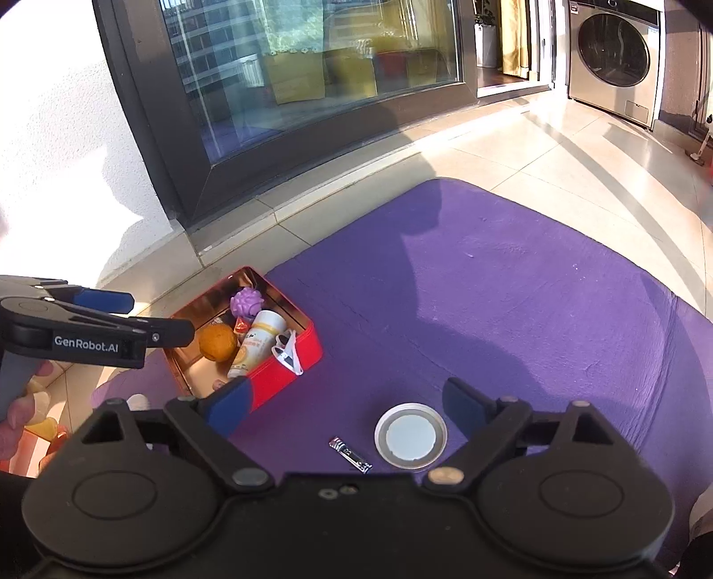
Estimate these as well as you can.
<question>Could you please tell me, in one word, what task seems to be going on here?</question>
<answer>Tidying</answer>
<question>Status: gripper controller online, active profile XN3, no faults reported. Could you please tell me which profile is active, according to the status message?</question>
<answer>Profile XN3</answer>
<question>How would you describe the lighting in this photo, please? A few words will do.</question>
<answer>Bright sunlight with strong shadows</answer>
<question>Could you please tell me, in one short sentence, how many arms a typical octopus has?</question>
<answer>A typical octopus has eight arms.</answer>
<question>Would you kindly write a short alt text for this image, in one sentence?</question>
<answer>Black grippers reach over a purple surface with a red box of assorted items beside a large window.</answer>
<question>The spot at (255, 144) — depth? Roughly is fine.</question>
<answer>27 inches</answer>
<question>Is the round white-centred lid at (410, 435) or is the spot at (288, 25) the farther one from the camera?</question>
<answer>the spot at (288, 25)</answer>
